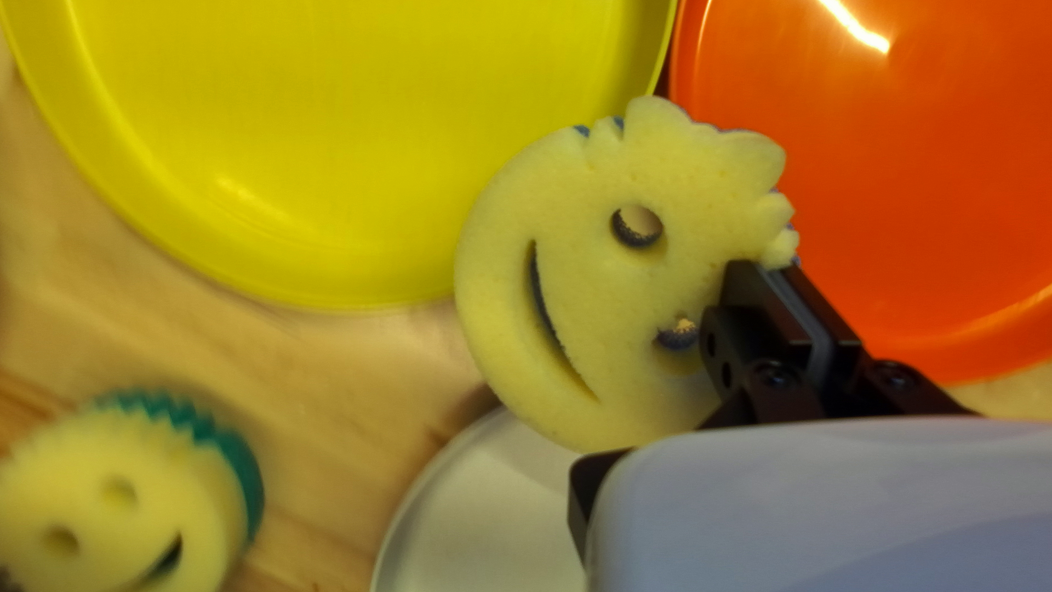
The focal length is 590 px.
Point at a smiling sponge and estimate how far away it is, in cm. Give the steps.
Position in the image: (615, 216)
Edge pixels: (532, 426), (690, 119)
Size in the image = √((690 - 532)² + (426 - 119)²) = 345 px
Physical size ≈ 9.7 cm
Distance from the camera = focal length · physical size / size in the image = 590 · 9.7 / 345 = 16.6 cm
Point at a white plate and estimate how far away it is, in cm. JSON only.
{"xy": [480, 539], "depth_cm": 29.5}
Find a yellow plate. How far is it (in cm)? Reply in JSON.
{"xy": [290, 130], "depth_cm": 24.9}
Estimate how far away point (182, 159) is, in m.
0.248
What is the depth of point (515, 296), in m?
0.168
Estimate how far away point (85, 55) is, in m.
0.235
